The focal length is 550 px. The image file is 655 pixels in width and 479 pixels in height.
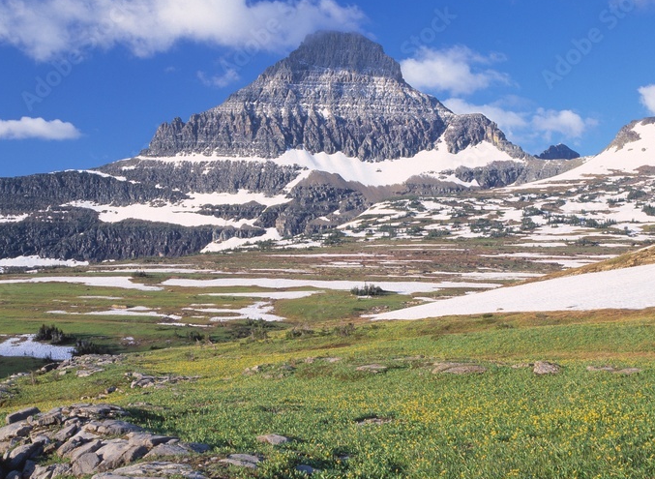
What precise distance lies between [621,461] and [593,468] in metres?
0.95

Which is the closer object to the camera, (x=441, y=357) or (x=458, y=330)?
(x=441, y=357)

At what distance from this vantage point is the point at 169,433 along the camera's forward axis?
2095 cm

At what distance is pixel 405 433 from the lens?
20.1 metres

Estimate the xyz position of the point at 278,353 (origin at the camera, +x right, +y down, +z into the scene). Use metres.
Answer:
(-5.20, 12.16, 58.51)

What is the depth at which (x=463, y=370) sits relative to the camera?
32202 millimetres

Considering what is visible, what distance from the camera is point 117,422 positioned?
2042cm

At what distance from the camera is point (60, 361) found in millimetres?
68702

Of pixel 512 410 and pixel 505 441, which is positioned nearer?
pixel 505 441

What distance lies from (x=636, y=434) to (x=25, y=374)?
5869 cm

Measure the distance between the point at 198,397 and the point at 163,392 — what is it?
5.72 meters

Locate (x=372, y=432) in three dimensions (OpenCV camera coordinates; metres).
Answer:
(1.70, 7.20, 20.52)

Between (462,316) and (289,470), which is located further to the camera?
(462,316)

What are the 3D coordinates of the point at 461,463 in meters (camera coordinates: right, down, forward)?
(3.86, 6.44, 15.78)

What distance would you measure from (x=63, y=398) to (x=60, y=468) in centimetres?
2858

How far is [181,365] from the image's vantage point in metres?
55.3

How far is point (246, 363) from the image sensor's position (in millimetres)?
52726

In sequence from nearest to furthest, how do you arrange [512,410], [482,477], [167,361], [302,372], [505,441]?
[482,477] < [505,441] < [512,410] < [302,372] < [167,361]

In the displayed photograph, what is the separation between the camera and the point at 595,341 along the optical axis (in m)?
42.7

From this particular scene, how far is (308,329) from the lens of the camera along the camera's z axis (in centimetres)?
7664

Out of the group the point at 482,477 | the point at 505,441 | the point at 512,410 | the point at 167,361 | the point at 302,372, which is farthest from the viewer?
the point at 167,361

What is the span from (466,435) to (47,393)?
37.7 meters

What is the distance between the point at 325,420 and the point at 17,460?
11.3 m
